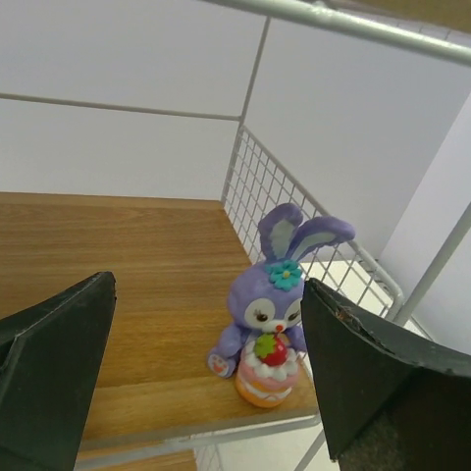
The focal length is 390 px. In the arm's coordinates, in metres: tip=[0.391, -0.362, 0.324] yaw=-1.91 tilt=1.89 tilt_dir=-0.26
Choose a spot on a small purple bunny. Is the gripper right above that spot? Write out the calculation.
Small purple bunny: pixel (266, 293)
Where the gripper would land: (181, 374)
Error right in the image ≈ 0.026 m
Error up in the image ≈ 0.006 m
Image right, in the arm's axes = (cos(yaw), sin(yaw)) = (cos(-1.91), sin(-1.91)) = (-0.333, -0.943)
Image up, in the arm's axes = (-sin(yaw), cos(yaw)) = (0.943, -0.333)
Move = error right * image right + error up * image up = 0.026 * (-0.333, -0.943) + 0.006 * (0.943, -0.333) = (-0.003, -0.027) m
Goal = tip + move = (0.391, -0.362) + (-0.003, -0.027) = (0.388, -0.389) m
Distance to move = sqrt((-0.003)^2 + (-0.027)^2) = 0.027 m
Lined up (within 0.02 m)? 0.027 >= 0.02, so no
